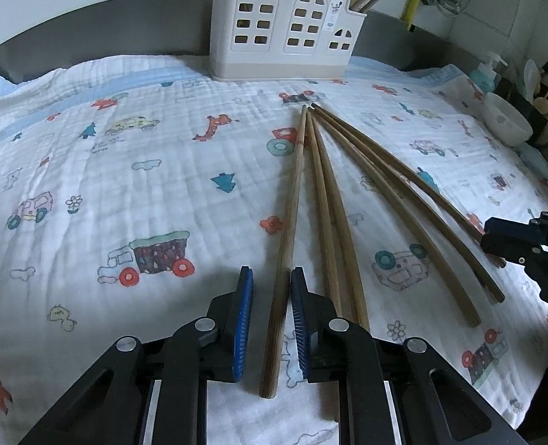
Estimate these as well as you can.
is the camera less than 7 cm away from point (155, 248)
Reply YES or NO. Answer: NO
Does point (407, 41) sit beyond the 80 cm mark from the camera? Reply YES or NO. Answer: NO
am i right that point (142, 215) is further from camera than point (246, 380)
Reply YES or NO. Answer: YES
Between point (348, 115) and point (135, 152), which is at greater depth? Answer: point (348, 115)
